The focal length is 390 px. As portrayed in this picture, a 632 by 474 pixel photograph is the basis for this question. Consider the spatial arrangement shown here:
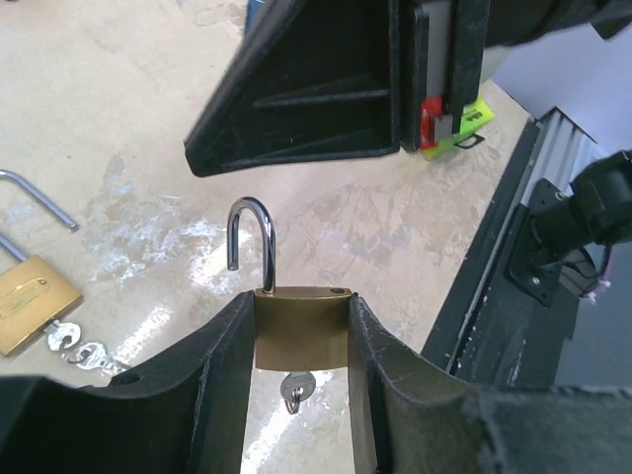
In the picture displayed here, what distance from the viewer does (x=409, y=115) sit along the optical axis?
0.431 feet

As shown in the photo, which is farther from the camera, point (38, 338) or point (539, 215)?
point (539, 215)

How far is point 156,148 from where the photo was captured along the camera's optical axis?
358 millimetres

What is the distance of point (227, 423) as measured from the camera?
0.095 meters

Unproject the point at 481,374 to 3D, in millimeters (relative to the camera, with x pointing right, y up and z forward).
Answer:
(163, -138, 392)

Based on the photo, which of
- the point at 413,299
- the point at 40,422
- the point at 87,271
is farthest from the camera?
the point at 413,299

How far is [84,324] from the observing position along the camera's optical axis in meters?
0.280

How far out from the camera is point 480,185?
1.700ft

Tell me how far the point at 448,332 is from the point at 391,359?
1.133 ft

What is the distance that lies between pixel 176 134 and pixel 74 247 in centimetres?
14.0

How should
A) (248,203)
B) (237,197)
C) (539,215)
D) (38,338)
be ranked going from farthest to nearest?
(539,215) → (237,197) → (38,338) → (248,203)

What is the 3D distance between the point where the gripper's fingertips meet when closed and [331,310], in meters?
0.013

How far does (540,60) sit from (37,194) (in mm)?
723

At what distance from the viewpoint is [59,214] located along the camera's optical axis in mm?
299

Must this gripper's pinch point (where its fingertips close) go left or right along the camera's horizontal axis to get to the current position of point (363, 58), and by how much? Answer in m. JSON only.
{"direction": "right", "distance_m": 0.022}

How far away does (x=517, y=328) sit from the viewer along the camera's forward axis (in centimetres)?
43.3

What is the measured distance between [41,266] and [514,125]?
2.105 ft

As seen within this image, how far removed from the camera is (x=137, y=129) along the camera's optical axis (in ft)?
1.174

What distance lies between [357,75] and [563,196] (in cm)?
53.5

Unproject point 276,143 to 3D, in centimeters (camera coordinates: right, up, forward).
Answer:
(-1.7, 3.5, 14.1)

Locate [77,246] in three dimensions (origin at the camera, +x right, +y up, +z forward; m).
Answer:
(-0.192, -0.005, 0.299)

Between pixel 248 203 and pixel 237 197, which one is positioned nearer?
pixel 248 203

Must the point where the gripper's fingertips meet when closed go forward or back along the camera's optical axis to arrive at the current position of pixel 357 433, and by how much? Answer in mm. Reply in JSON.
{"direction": "back", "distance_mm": 50}

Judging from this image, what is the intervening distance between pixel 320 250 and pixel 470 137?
26.8 centimetres

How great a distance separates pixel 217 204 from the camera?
35.9 centimetres

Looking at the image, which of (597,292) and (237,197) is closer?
(237,197)

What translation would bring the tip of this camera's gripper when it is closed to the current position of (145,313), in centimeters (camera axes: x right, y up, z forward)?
(-13.0, -3.3, 15.1)
